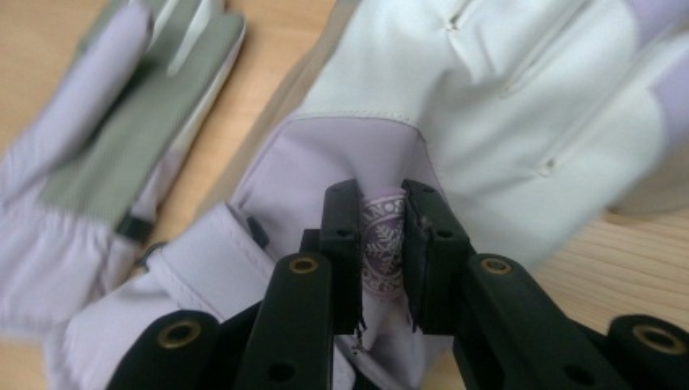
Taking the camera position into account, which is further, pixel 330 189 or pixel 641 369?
pixel 330 189

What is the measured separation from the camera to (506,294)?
0.206 ft

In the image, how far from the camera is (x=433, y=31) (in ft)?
0.337

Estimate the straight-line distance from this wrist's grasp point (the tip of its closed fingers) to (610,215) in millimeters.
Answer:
138

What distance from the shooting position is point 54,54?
273 millimetres

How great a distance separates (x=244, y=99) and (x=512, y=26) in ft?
0.557

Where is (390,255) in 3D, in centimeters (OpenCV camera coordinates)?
(1.3, 1.7, 9.7)

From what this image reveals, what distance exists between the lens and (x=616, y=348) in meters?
0.054

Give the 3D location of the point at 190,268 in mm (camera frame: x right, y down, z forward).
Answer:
(-42, 20, 96)

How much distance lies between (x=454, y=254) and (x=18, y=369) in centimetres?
25.6

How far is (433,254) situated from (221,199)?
16.3 centimetres

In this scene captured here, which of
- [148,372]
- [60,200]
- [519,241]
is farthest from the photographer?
[60,200]

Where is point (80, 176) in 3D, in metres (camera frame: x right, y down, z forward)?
(-0.154, -0.011, 0.205)

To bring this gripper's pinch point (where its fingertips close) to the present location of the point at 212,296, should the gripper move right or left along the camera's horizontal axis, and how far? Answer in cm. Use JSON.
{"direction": "left", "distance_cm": 4.4}

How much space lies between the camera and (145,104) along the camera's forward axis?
0.211m

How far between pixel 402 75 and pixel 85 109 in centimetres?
18.7

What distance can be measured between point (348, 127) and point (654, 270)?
16.5 cm

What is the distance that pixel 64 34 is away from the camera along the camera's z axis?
27.8 centimetres

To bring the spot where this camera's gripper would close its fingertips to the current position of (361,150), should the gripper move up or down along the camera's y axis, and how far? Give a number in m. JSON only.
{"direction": "up", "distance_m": 0.019}

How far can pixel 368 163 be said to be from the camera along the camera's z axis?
0.331 ft

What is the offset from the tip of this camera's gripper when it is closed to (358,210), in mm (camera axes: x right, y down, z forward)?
(-5, -3, -24)

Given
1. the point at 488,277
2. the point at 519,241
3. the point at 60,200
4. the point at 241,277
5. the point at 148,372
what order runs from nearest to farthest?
the point at 148,372, the point at 488,277, the point at 241,277, the point at 519,241, the point at 60,200

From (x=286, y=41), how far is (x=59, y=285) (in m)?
0.197

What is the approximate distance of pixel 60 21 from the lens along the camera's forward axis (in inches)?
11.14

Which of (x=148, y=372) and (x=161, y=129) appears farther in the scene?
(x=161, y=129)

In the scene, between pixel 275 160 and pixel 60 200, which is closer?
pixel 275 160

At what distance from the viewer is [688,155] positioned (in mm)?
173
